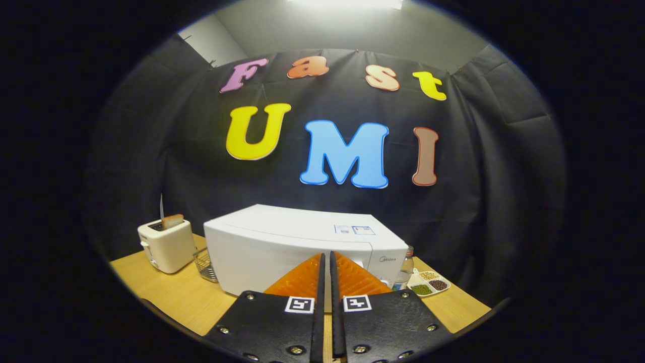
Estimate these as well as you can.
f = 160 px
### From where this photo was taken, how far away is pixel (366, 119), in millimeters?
roughly 591 mm

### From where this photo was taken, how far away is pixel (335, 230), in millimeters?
roughly 323 mm

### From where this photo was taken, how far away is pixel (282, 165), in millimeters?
roughly 600 mm

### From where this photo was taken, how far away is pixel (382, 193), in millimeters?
roughly 593 mm

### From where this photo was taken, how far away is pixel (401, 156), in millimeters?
roughly 588 mm

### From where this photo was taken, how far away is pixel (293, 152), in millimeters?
roughly 599 mm

